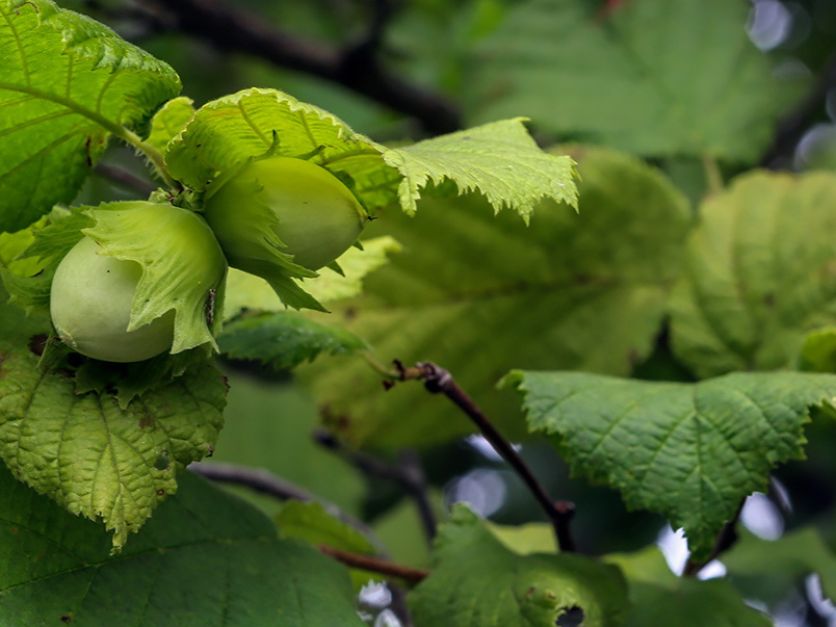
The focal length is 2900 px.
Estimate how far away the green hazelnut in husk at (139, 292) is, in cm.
34.6
